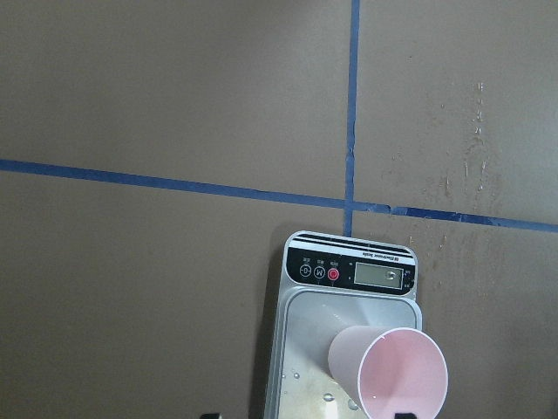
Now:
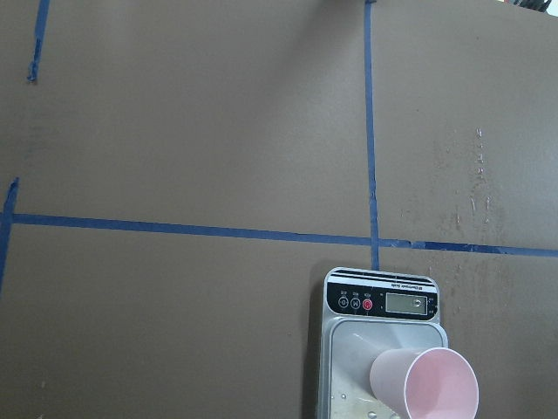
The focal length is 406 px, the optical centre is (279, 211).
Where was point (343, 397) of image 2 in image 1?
[296, 376]
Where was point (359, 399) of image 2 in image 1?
[315, 379]
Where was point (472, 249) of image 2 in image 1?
[460, 218]
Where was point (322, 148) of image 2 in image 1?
[294, 94]
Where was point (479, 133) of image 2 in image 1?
[481, 88]
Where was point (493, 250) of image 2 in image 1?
[484, 221]
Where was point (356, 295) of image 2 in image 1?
[320, 263]
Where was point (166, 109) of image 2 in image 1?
[108, 37]
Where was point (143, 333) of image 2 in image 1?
[70, 294]
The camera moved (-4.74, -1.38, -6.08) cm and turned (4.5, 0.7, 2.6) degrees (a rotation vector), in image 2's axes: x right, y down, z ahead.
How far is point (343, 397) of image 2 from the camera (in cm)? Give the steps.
Same point in image 1: (296, 376)
Lens distortion: small
With the camera's turn undone = (296, 376) rotated by (-4.5, -0.7, -2.6) degrees = (300, 413)
Shift in x = 300 - 343 = -43 px
Pixels from centre = 300 - 279 = 21 px
Depth = (focal length * move right - pixels from centre * move ahead) / shift = (406 * (-4.74) - 21 * (-6.08)) / (-43) = (-1924.44 - (-127.68)) / (-43) = -1796.76 / (-43) = 41.8 cm
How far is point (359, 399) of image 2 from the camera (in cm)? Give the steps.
Same point in image 1: (315, 379)
Lens distortion: small
With the camera's turn undone = (315, 379) rotated by (-4.5, -0.7, -2.6) degrees = (320, 416)
Shift in x = 320 - 359 = -39 px
Pixels from centre = 320 - 279 = 41 px
Depth = (focal length * move right - pixels from centre * move ahead) / shift = (406 * (-4.74) - 41 * (-6.08)) / (-39) = (-1924.44 - (-249.28)) / (-39) = -1675.16 / (-39) = 43.0 cm
